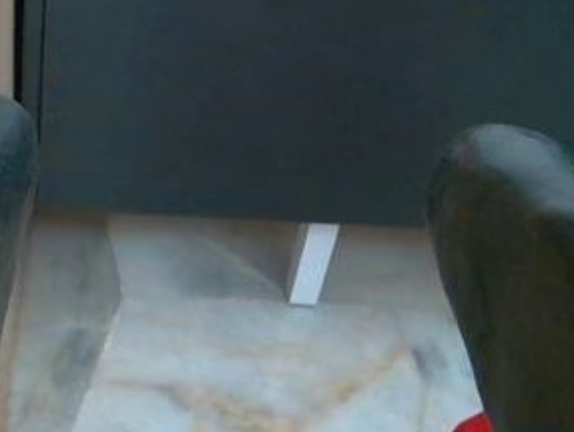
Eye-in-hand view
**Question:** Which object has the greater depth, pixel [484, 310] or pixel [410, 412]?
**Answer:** pixel [410, 412]

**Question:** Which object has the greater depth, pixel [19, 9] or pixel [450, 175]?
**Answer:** pixel [19, 9]

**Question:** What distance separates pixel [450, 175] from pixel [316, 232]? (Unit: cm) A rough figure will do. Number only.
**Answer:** 90

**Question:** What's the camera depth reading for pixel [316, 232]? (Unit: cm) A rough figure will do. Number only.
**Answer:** 100

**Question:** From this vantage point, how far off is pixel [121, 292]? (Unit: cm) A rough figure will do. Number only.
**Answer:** 103

